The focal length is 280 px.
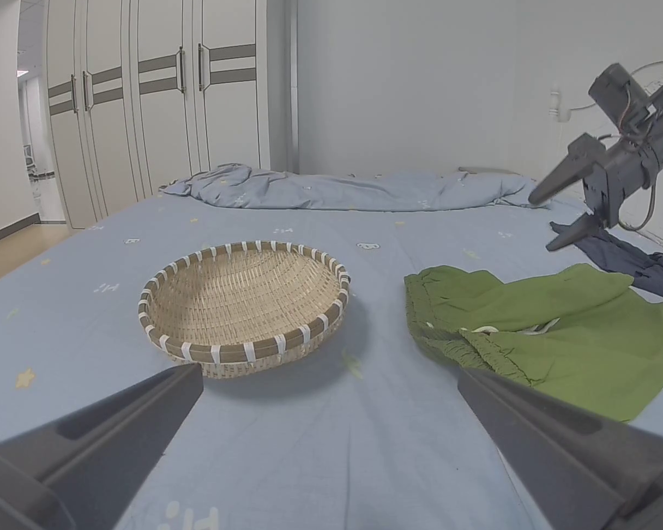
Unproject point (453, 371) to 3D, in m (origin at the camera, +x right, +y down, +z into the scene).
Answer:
(0.147, 0.131, 0.320)

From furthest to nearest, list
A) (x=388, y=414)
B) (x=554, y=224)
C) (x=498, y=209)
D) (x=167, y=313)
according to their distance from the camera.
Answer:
(x=498, y=209), (x=554, y=224), (x=167, y=313), (x=388, y=414)

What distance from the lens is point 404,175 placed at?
1.099 meters

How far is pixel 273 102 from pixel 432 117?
3.465 ft

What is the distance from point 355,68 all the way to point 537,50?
3.830 feet

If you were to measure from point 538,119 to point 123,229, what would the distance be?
210.6 centimetres

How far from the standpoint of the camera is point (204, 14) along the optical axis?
980mm

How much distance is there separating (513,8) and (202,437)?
2.555 meters

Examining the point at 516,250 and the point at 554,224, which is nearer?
the point at 516,250

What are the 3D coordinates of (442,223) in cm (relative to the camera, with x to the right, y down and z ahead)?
(32.4, -11.7, 77.8)

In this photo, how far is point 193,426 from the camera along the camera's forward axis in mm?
248

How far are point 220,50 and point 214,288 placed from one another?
50.66 inches

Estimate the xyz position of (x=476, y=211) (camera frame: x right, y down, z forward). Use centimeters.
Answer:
(50.1, -17.6, 89.2)

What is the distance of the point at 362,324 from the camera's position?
1.323 feet

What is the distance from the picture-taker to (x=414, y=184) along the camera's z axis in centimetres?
98.8

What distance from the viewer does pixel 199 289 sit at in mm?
434

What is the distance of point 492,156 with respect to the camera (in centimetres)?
176.6

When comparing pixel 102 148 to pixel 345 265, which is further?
pixel 102 148

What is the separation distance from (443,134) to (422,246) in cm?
146.9

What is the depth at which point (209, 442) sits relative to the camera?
235mm

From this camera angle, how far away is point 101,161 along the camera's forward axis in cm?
132.1

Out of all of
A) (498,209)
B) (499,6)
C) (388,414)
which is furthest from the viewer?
(499,6)

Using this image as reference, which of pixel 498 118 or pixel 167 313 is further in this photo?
pixel 498 118
